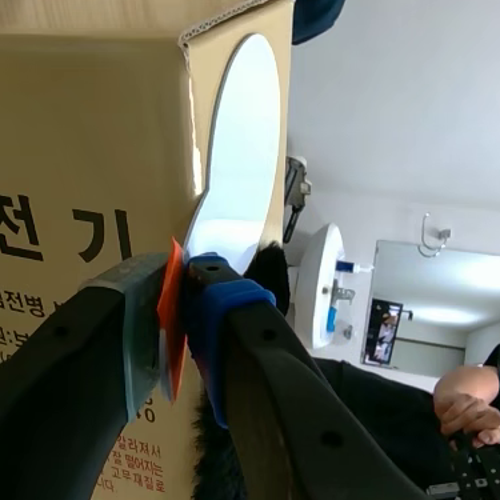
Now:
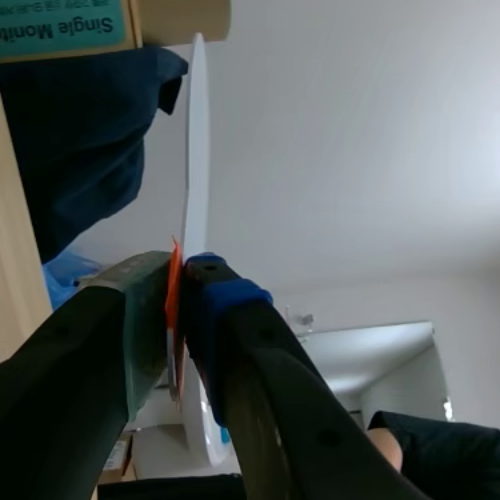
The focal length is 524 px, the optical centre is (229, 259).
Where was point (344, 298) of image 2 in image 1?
[491, 221]
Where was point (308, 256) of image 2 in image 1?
[466, 166]
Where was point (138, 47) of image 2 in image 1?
out of view
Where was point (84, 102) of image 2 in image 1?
out of view
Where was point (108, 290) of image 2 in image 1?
on the gripper
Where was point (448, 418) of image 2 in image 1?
out of view
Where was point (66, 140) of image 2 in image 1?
out of view
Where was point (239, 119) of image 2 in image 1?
out of view
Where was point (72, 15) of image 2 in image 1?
out of view
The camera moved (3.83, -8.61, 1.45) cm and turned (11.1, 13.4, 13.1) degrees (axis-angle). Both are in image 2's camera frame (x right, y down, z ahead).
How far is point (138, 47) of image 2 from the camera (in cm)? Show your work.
Same point in image 1: out of view, so can't triangulate
Estimated depth ~ 51.1 cm
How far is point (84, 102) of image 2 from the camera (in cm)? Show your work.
Same point in image 1: out of view, so can't triangulate
Estimated depth ~ 49.2 cm
